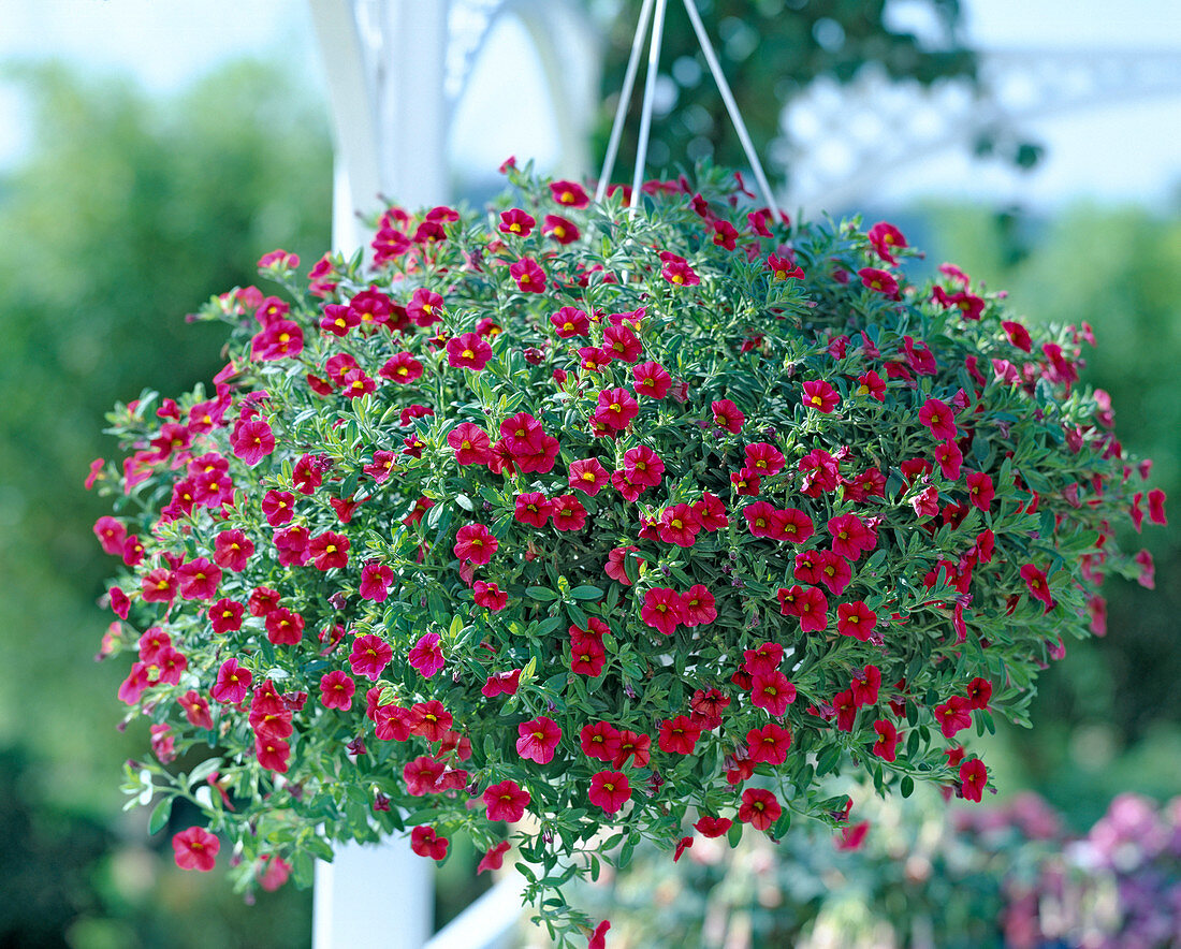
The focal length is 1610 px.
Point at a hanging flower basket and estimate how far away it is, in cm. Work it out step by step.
Position in the image: (597, 538)
Opposite edges: (117, 604), (1142, 464)
Size in the image = sqrt((1142 - 117)^2 + (604 - 464)^2) = 1035 px
Actual size: about 61.0 cm
Depth = focal length * actual size / size in the image = 1610 * 61.0 / 1035 = 94.9 cm
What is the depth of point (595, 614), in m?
0.908
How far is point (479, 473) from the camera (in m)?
0.918
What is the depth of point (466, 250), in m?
1.033
